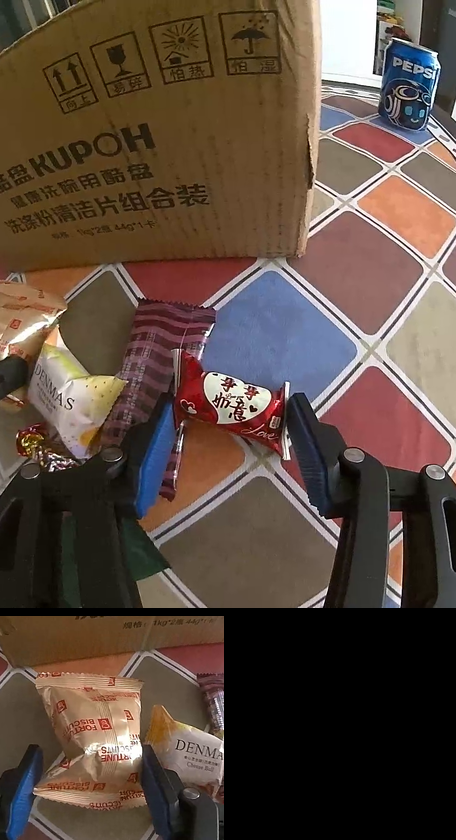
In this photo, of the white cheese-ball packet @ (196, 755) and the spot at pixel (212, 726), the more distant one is the spot at pixel (212, 726).
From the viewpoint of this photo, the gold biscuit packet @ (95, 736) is 11.0 centimeters away.
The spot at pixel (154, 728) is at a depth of 13.9 centimeters.
